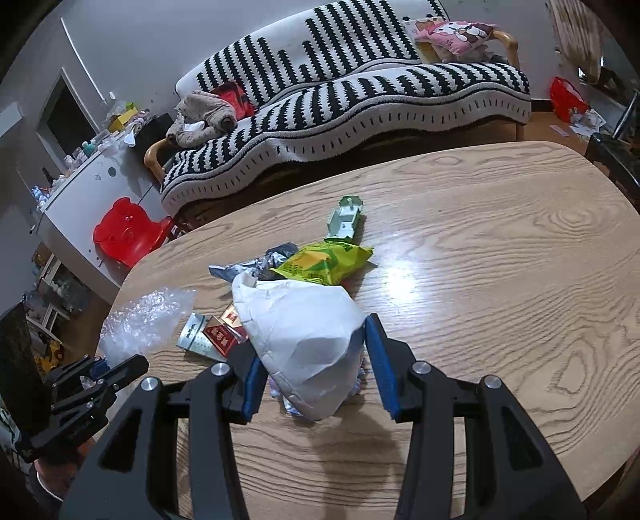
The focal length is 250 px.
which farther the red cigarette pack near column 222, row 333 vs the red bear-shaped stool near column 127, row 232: the red bear-shaped stool
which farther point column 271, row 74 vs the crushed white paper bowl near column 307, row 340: point column 271, row 74
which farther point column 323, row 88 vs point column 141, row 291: point column 323, row 88
